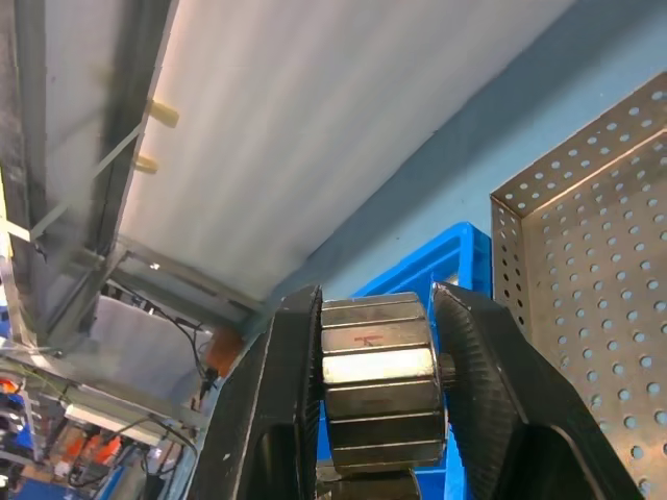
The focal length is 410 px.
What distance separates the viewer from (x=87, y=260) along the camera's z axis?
0.90 metres

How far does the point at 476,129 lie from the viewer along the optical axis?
0.55 meters

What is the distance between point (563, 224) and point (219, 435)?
341 millimetres

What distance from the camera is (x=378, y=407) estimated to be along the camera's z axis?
7.8cm

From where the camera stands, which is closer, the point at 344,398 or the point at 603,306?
the point at 344,398

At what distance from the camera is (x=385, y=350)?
0.08 m

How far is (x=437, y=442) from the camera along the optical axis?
0.261 feet

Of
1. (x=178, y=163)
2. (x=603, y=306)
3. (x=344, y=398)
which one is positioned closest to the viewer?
(x=344, y=398)

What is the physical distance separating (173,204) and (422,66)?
2.018 feet

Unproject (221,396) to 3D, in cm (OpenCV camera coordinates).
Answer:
(-1.7, 2.4, 6.6)

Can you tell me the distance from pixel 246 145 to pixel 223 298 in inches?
18.39

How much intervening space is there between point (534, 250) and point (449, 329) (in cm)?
29.1

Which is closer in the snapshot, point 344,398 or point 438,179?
point 344,398

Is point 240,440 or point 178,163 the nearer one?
point 240,440

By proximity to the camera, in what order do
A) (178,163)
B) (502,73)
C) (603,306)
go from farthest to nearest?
(178,163) → (502,73) → (603,306)

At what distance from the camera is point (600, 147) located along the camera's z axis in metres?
0.31

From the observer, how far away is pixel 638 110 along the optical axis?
11.49 inches

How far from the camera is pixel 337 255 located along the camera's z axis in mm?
798

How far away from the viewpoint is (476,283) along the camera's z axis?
304 millimetres

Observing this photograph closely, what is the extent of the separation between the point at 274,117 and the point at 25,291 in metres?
0.48

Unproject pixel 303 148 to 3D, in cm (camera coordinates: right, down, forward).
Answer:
(-4.6, -18.7, 76.1)

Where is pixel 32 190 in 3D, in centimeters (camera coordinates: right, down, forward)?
(-30.9, -6.2, 42.5)

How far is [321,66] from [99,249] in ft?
2.18
